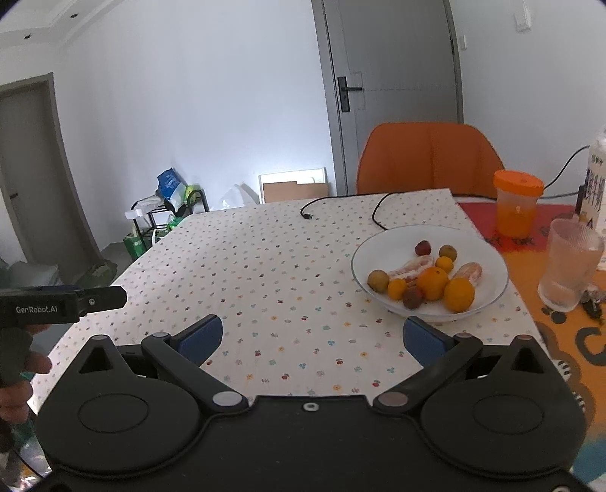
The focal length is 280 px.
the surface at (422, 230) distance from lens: 41.8 cm
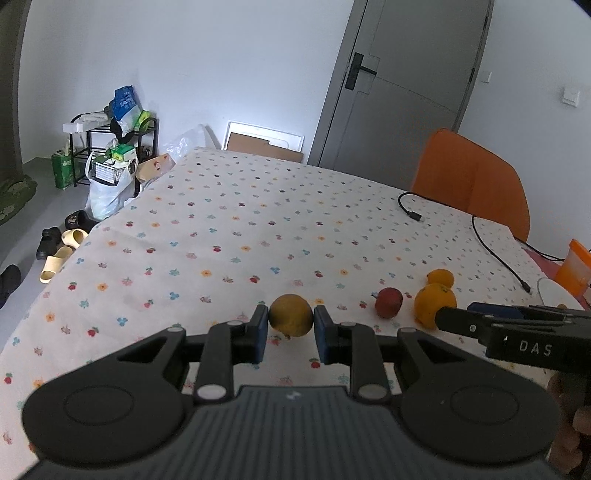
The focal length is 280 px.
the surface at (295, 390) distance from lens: 6.0 cm
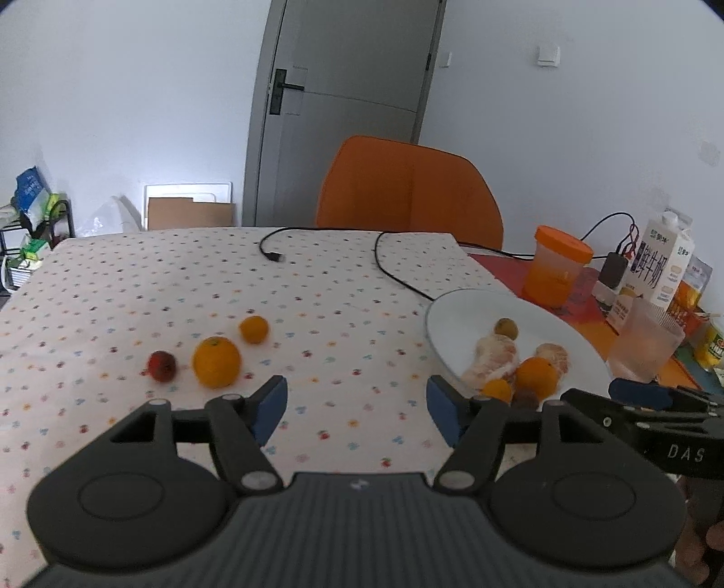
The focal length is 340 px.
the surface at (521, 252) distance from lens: 108.4 cm
